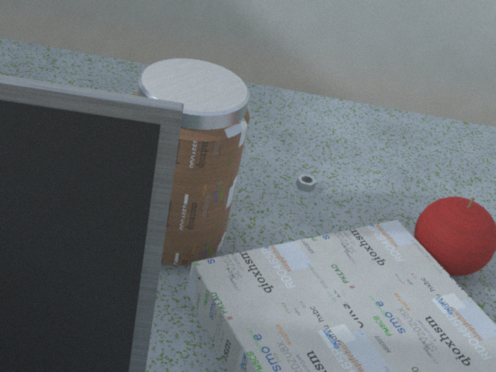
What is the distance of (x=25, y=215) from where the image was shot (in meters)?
0.335

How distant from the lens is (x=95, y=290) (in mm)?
357

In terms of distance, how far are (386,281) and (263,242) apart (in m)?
0.112

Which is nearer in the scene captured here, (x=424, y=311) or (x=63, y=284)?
(x=63, y=284)

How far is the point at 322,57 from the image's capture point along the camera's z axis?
2.873ft

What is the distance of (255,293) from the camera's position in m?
0.490

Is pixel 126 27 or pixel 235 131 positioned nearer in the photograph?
pixel 235 131

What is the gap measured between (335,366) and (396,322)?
0.067 m

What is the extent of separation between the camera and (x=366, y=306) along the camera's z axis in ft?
1.639

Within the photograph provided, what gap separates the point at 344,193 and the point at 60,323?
14.18 inches

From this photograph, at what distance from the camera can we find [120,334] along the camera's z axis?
37.2 cm

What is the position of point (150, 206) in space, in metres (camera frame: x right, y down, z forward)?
(-0.047, 0.010, 0.335)

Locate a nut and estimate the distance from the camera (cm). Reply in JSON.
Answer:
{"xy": [305, 183], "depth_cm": 65.2}

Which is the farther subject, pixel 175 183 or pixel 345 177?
pixel 345 177

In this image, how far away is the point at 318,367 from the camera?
0.447 meters

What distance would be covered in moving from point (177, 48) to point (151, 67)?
15.22 inches

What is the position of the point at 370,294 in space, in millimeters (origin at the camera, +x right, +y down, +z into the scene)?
(89, 80, 510)

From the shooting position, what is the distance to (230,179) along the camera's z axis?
20.19 inches
